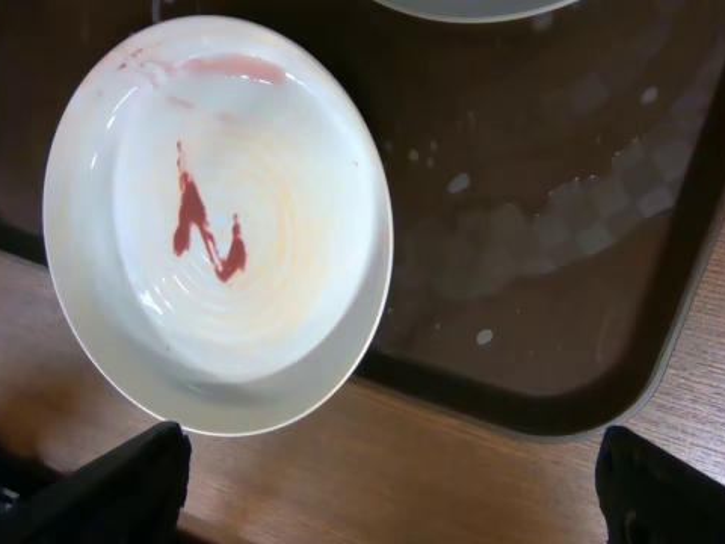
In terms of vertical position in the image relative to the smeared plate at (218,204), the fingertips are further down.
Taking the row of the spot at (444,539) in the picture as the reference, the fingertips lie above it.
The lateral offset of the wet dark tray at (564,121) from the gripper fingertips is 6.6 centimetres right.
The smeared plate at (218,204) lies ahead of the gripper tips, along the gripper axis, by 15.7 centimetres.
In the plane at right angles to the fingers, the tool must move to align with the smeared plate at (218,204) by 8.5 centimetres left and 0.1 centimetres up.
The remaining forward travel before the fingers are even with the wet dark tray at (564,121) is 12.4 centimetres.
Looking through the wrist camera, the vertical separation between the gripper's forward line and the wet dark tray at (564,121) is 4.5 centimetres up.
